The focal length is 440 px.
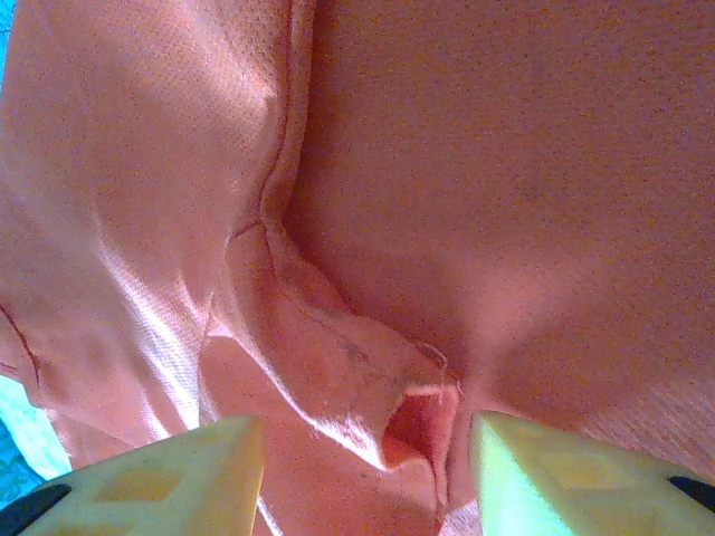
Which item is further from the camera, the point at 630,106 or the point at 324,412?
the point at 324,412

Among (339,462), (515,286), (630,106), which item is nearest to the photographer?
(630,106)

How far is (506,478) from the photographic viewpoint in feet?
0.237

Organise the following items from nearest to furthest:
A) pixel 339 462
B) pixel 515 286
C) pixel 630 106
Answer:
pixel 630 106 → pixel 515 286 → pixel 339 462

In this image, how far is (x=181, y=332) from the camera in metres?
0.161

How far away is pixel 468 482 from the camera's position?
0.115 meters

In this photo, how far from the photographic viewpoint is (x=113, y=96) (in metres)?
0.135

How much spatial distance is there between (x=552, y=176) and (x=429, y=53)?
31mm

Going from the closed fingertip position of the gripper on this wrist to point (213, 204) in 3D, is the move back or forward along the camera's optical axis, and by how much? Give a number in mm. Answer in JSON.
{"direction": "forward", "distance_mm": 34}

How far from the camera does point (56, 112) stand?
0.522 ft

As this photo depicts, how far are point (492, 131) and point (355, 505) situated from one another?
114mm

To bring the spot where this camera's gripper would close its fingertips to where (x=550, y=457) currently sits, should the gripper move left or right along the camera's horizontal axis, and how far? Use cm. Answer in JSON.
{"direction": "right", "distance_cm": 3.0}

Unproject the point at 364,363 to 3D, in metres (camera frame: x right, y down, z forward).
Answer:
(0.001, 0.021, 0.097)

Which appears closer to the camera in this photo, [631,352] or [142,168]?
[631,352]

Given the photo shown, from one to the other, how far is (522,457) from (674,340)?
3.3 cm

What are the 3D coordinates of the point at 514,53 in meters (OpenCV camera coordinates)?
(0.025, -0.035, 0.070)

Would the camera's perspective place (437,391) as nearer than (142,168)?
Yes

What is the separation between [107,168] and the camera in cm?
15.4

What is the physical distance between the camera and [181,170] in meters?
0.131

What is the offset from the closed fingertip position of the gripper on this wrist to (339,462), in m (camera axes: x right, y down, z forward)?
(-0.008, 0.024, 0.039)

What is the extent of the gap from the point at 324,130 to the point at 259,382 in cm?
8.2

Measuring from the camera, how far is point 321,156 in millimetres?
100

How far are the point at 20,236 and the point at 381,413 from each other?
22.9 centimetres

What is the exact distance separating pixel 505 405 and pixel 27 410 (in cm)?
48.8

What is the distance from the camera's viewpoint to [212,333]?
0.145m

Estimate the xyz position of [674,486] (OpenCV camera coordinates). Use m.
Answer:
(0.044, 0.031, 0.060)

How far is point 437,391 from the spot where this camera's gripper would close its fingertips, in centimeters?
1.9
